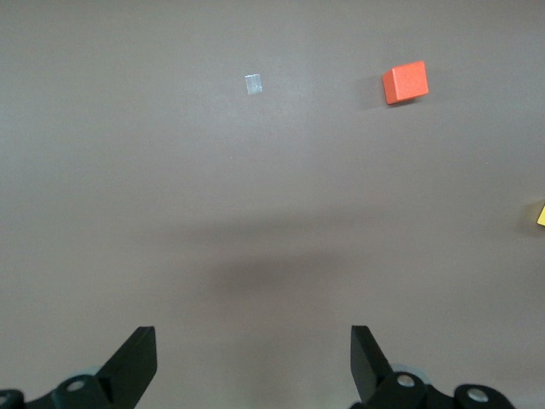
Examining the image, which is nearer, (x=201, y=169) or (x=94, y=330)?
(x=201, y=169)

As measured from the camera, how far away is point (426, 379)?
641 millimetres

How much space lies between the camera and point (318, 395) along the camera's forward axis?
2.120ft

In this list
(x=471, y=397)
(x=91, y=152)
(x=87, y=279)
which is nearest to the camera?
(x=471, y=397)

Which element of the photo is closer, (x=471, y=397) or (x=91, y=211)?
(x=471, y=397)

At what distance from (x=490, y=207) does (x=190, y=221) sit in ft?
1.749

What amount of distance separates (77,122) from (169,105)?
0.525 feet

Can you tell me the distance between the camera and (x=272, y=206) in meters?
0.579

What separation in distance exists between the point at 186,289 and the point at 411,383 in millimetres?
551

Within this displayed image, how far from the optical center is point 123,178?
0.567 meters

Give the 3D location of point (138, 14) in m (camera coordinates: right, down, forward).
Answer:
(-0.218, -0.310, 0.522)

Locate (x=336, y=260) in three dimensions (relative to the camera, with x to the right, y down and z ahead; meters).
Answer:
(0.112, 0.094, 0.597)

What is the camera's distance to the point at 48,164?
0.561 meters

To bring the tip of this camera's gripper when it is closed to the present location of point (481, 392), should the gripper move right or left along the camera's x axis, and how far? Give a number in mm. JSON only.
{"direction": "right", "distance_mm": 70}

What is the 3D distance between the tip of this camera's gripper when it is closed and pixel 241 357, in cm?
51.9

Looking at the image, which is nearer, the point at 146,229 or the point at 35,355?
the point at 146,229

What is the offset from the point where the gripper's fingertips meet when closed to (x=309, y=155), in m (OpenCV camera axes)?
(0.069, -0.152, 0.400)

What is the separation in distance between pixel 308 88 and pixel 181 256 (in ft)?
1.196

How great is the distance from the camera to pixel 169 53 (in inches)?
20.96

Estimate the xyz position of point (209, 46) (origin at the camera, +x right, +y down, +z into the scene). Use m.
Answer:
(-0.106, -0.262, 0.531)

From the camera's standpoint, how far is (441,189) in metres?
0.577

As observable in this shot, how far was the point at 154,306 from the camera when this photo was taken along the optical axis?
23.97 inches

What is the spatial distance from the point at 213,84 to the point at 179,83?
0.056 m

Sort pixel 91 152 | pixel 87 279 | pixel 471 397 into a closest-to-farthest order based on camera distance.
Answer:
pixel 471 397 → pixel 91 152 → pixel 87 279

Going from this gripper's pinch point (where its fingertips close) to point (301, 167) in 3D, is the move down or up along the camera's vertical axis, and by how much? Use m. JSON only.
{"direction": "up", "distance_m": 0.132}

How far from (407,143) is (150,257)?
49.4 centimetres

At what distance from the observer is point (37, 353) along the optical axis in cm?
62.3
